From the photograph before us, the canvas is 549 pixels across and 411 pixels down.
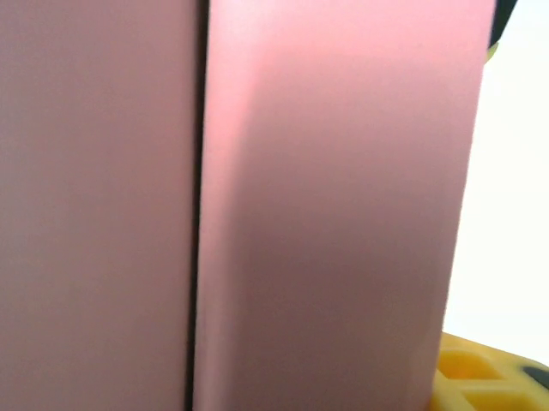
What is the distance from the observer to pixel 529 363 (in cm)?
6.4

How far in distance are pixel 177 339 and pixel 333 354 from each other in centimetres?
2.6

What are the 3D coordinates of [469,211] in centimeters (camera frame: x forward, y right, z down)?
(22.3, 13.2, 0.4)

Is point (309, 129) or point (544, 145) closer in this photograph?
point (309, 129)

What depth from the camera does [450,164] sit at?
0.05 m

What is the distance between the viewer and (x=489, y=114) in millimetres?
229

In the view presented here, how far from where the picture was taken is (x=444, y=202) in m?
0.05

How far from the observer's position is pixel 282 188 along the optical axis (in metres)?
0.05

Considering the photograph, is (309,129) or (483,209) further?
(483,209)

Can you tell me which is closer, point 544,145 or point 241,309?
point 241,309

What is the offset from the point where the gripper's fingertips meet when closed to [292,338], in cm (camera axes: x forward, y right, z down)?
(-4.1, 0.1, -1.4)

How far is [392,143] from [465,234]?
210 mm

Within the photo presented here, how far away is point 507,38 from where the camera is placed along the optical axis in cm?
23.2

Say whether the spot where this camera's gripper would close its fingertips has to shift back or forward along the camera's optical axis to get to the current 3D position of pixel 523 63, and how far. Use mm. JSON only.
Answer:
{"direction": "forward", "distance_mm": 129}

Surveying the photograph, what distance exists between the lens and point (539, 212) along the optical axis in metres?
0.20

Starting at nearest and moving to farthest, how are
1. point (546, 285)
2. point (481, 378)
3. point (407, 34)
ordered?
point (407, 34)
point (481, 378)
point (546, 285)

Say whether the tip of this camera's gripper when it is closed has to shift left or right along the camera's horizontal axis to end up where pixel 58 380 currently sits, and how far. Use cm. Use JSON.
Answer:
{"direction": "left", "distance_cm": 2.9}

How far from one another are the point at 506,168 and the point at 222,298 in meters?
0.23

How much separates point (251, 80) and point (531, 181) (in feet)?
0.75

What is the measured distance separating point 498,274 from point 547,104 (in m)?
0.11

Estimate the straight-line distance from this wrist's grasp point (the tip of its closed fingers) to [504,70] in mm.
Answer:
244

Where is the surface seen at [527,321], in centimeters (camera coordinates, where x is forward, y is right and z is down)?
(19.1, 14.7, 6.7)

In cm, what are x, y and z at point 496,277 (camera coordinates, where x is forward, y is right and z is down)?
(20.6, 13.9, 4.5)

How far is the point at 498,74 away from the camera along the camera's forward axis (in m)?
0.23

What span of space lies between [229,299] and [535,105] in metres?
0.25

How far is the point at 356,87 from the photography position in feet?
0.15

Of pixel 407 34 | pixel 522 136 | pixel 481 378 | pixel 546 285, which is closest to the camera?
pixel 407 34
